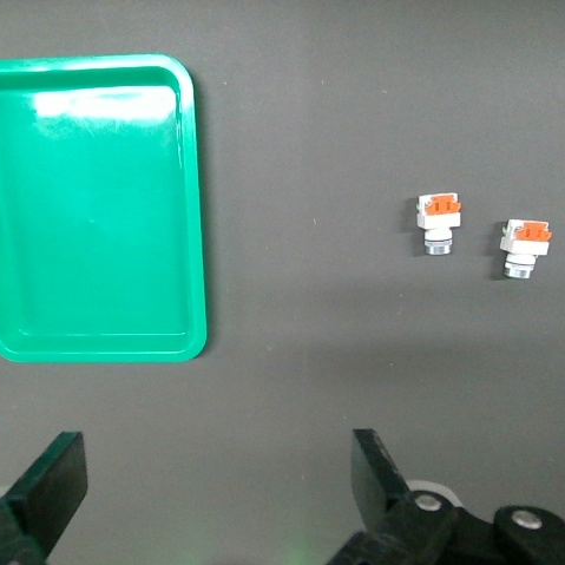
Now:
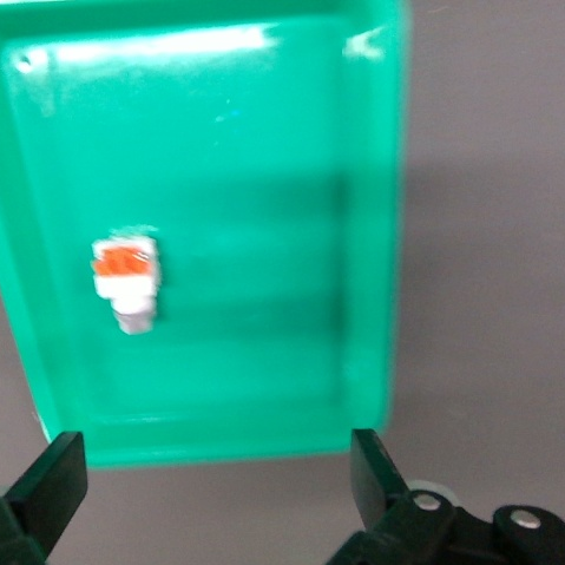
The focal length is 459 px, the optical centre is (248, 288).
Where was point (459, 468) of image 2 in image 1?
[273, 392]
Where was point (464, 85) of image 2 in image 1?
[241, 125]
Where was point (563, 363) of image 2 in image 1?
[334, 312]
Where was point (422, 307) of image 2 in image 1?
[232, 264]
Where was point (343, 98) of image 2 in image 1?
[171, 130]
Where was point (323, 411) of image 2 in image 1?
[172, 335]
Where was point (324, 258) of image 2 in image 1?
[166, 227]
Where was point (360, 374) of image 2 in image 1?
[190, 306]
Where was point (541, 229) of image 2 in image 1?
[302, 215]
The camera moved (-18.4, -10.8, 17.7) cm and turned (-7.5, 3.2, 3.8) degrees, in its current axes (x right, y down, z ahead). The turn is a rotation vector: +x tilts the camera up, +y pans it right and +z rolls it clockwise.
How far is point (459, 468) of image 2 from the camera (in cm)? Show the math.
Same point in image 1: (273, 392)
Lens distortion: small
Corrected for the turn = (273, 392) rotated by (7.5, -3.2, -3.8) degrees = (252, 329)
Disparity in x = 252 - 459 = -207 px
Pixels from centre = 252 - 248 = 4 px
Depth = (focal length · move right - pixels from centre · move ahead) / disparity = (459 · (-18.4) - 4 · 17.7) / (-207) = (-8445.6 - 70.8) / (-207) = -8516.4 / (-207) = 41.1 cm
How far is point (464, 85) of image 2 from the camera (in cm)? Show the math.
Same point in image 1: (241, 125)
Lens distortion: small
Corrected for the turn = (241, 125) rotated by (7.5, -3.2, -3.8) degrees = (201, 55)
Disparity in x = 201 - 464 = -263 px
Pixels from centre = 201 - 248 = -47 px
Depth = (focal length · move right - pixels from centre · move ahead) / disparity = (459 · (-18.4) - (-47) · 17.7) / (-263) = (-8445.6 - (-831.9)) / (-263) = -7613.7 / (-263) = 28.9 cm
